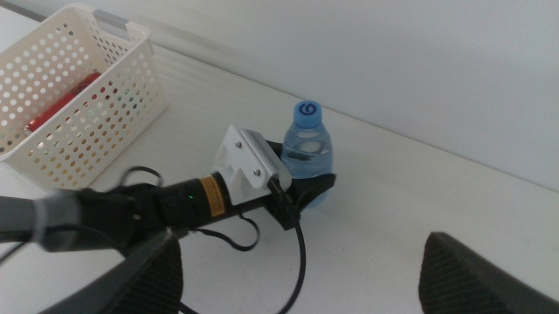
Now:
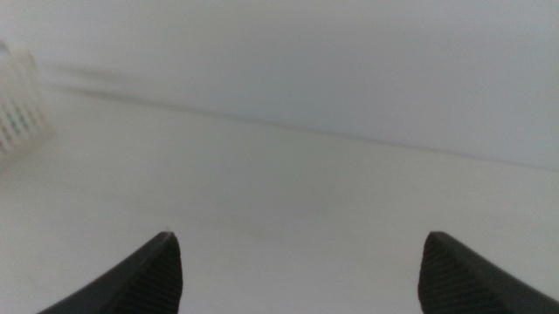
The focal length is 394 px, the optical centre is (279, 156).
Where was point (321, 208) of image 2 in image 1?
hidden
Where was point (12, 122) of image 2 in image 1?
[134, 104]
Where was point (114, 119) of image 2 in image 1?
[223, 100]
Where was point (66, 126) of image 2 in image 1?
[180, 106]
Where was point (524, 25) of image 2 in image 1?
out of view
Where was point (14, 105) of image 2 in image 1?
[135, 89]
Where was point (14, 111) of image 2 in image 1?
[135, 94]
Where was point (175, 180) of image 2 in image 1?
hidden
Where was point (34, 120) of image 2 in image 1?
[151, 97]
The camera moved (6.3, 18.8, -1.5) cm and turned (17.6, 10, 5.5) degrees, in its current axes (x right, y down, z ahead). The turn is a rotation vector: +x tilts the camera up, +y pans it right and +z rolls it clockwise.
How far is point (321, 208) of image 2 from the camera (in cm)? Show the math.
Match in image 1: hidden, so can't triangulate
Depth by eye: about 49.7 cm
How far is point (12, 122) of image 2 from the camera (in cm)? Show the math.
Match in image 1: (134, 104)
Lens distortion: small
With the camera's turn undone = (134, 104) rotated by (-17.6, -10, -5.5) degrees = (48, 246)
Disparity in y = 246 - 122 = 124 px
Pixels from centre = 246 - 156 = 90 px
Depth = (focal length * move down - pixels from centre * move ahead) / disparity = (394 * 18.8 - 90 * (-1.5)) / 124 = (7407.2 - (-135)) / 124 = 7542.2 / 124 = 60.8 cm
